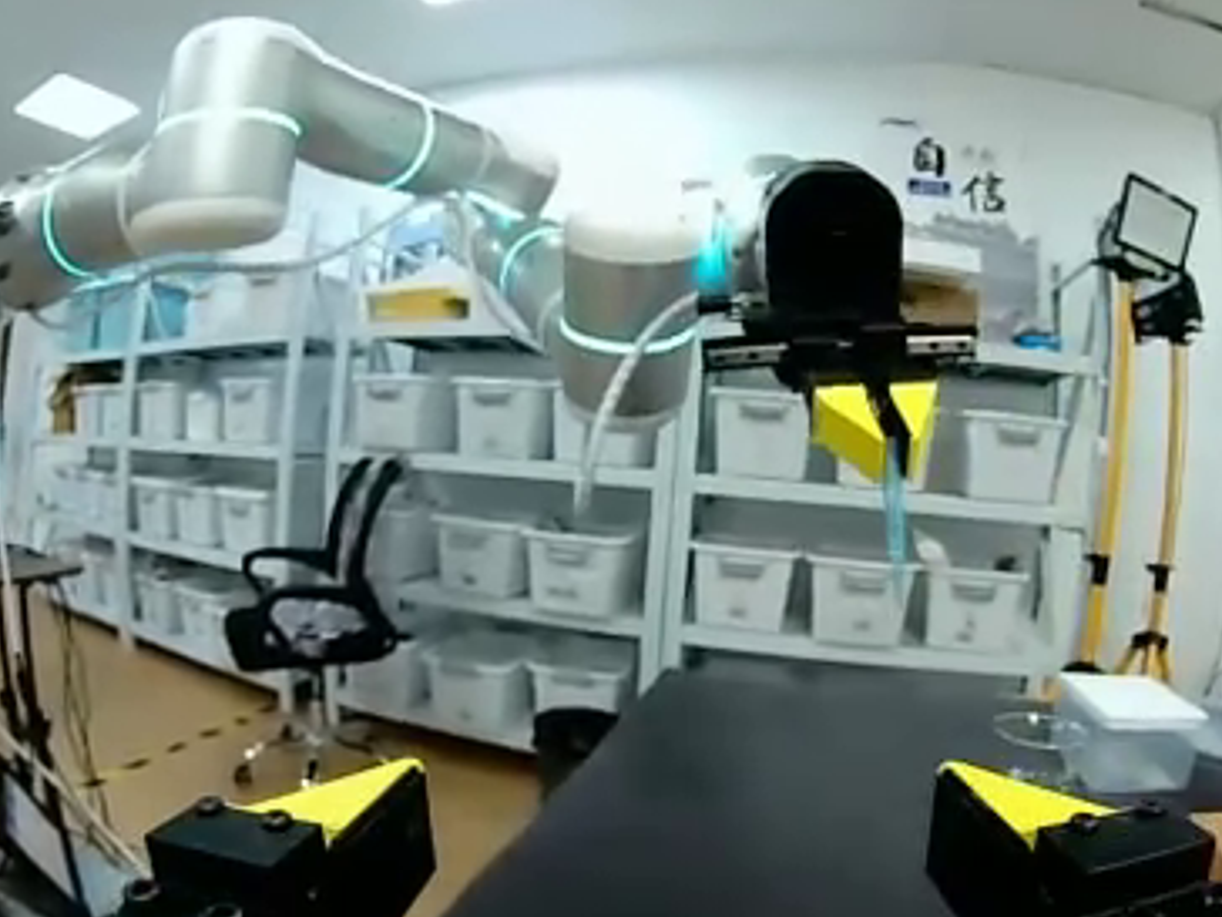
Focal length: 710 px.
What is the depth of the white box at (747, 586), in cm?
191.9
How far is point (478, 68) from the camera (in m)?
2.513
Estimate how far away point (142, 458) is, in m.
2.656
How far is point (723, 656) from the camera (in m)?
2.166
